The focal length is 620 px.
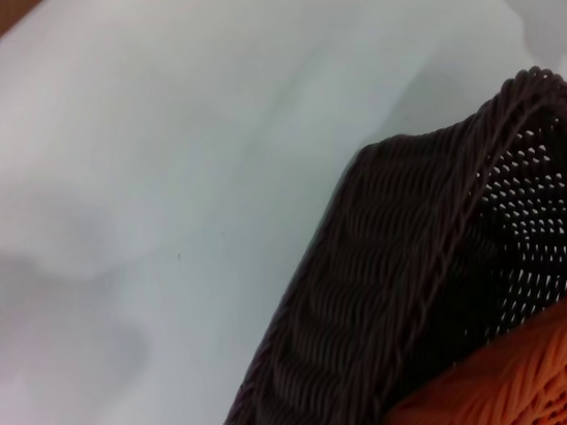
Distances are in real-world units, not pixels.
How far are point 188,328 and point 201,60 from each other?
0.122m

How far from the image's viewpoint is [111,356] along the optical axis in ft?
0.884

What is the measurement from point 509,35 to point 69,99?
301 millimetres

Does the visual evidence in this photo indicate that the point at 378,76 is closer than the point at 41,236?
No

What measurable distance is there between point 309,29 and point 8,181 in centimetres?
16.3

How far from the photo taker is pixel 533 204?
1.145 feet

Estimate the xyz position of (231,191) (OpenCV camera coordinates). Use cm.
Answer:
(-2.5, -1.0, 29.9)

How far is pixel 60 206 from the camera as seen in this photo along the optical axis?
253 mm

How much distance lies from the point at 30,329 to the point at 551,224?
0.273 meters

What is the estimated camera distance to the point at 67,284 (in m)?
0.257

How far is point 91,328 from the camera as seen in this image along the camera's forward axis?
264mm

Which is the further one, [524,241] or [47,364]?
[524,241]

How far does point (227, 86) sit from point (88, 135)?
7.0 centimetres

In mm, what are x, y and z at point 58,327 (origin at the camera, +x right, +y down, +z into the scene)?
(-90, 46, 256)

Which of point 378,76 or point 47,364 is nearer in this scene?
point 47,364

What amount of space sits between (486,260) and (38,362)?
249 mm

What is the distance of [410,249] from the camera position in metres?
0.263

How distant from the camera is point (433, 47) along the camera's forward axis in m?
0.378

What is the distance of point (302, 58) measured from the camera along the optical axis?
320mm

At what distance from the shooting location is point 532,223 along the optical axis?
357 millimetres

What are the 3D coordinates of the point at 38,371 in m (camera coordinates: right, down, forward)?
(-0.096, 0.063, 0.252)
